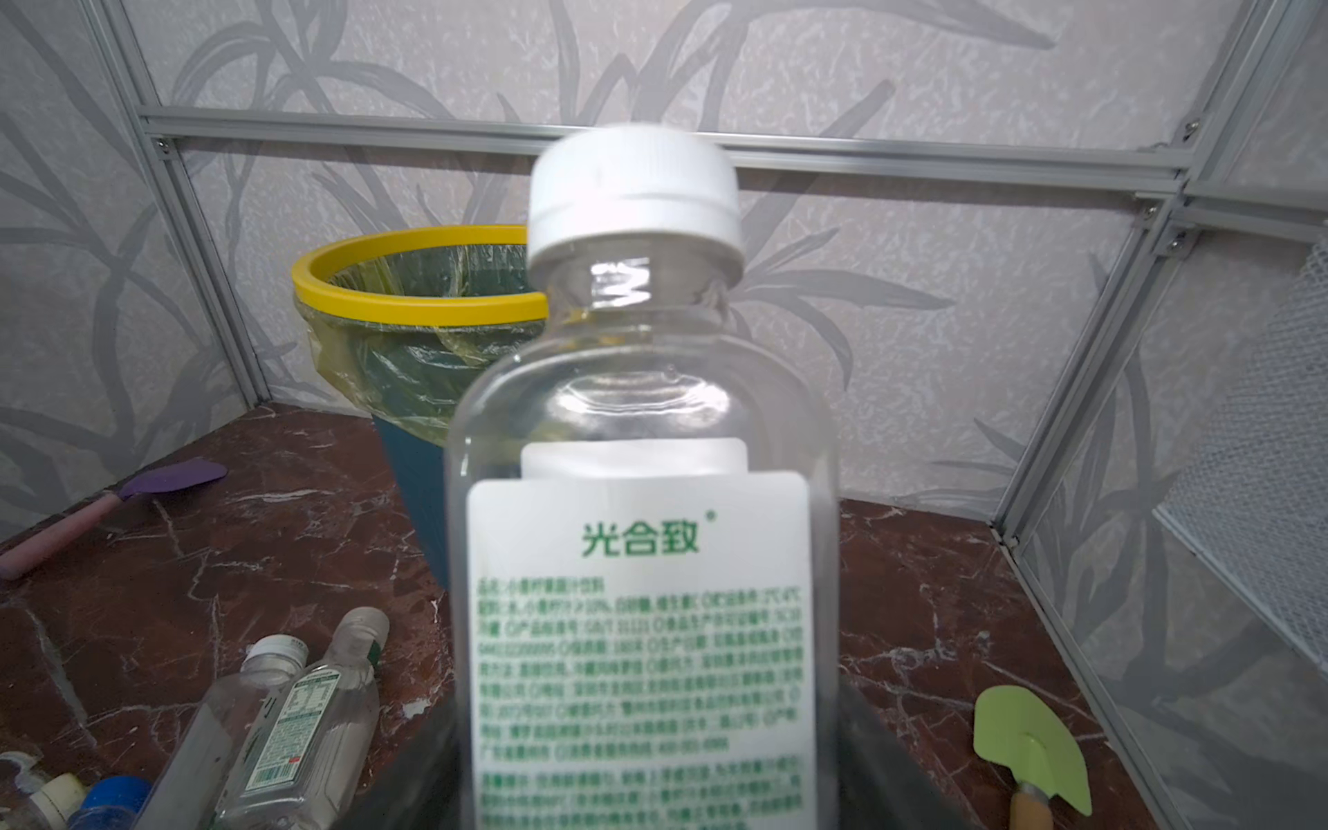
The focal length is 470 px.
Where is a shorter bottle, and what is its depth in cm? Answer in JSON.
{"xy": [292, 785], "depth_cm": 28.1}
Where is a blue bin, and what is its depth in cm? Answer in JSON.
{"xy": [412, 456], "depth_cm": 38.0}
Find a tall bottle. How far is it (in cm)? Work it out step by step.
Pixel: (643, 514)
Edges: (447, 477), (835, 477)
Span in pixels = 835 - 447 = 388 px
Actual span ≈ 5.9 cm
Depth = focal length · actual span / span in pixels = 470 · 5.9 / 388 = 7.1 cm
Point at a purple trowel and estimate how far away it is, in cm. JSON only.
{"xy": [177, 476], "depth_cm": 59.3}
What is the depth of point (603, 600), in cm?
6.7
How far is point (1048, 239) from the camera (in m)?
0.49
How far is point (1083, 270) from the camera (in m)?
0.49
